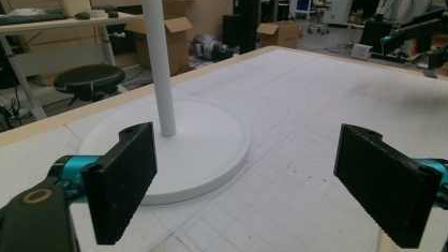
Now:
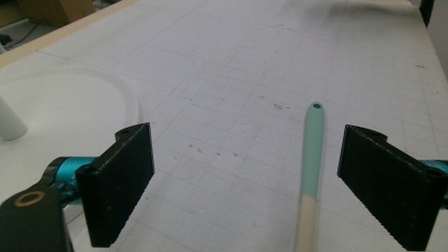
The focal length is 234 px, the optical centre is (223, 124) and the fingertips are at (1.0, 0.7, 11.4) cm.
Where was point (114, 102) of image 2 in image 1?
[232, 127]
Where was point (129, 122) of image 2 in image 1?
[244, 141]
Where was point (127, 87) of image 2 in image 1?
[240, 118]
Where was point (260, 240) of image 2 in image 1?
[346, 242]
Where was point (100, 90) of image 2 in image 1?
[221, 117]
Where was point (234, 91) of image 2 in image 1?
[323, 136]
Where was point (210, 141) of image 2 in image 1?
[303, 167]
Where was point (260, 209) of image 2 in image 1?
[346, 222]
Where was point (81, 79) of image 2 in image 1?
[208, 108]
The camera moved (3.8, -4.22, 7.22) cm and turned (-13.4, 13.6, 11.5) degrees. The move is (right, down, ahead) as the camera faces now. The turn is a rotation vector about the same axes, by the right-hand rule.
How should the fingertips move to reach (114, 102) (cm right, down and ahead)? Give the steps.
In image 1: (232, 127)
Lens distortion: small
Without the rotation = (232, 127) rotated by (13.4, -13.6, -11.5) degrees = (170, 75)
Disparity in x = 170 - 114 = 56 px
Pixels from centre = 170 - 223 = -53 px
Depth = (focal length * move right - pixels from centre * move ahead) / disparity = (234 * 3.8 - (-53) * 7.22) / 56 = (889.2 - (-382.66)) / 56 = 1271.86 / 56 = 22.7 cm
Right of the camera = (x - centre x) * depth / focal length = (114 - 223) * 22.7 / 234 = -10.6 cm
Down from the camera = (y - centre y) * depth / focal length = (102 - 124) * 22.7 / 234 = -2.1 cm
Offset = (right, down, depth) - fingertips = (-10.6, -2.1, 22.7) - (1.0, 0.7, 11.4) = (-11.6, -2.8, 11.3) cm
Between the fingers? no
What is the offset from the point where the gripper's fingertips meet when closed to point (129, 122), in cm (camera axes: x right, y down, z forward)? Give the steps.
In image 1: (244, 141)
Lens distortion: small
Without the rotation = (244, 141) rotated by (13.4, -13.6, -11.5) degrees = (186, 87)
Disparity in x = 186 - 129 = 57 px
Pixels from centre = 186 - 223 = -37 px
Depth = (focal length * move right - pixels from centre * move ahead) / disparity = (234 * 3.8 - (-37) * 7.22) / 57 = (889.2 - (-267.14)) / 57 = 1156.34 / 57 = 20.3 cm
Right of the camera = (x - centre x) * depth / focal length = (129 - 223) * 20.3 / 234 = -8.2 cm
Down from the camera = (y - centre y) * depth / focal length = (122 - 124) * 20.3 / 234 = -0.2 cm
Offset = (right, down, depth) - fingertips = (-8.2, -0.2, 20.3) - (1.0, 0.7, 11.4) = (-9.2, -0.9, 8.9) cm
Between the fingers? no
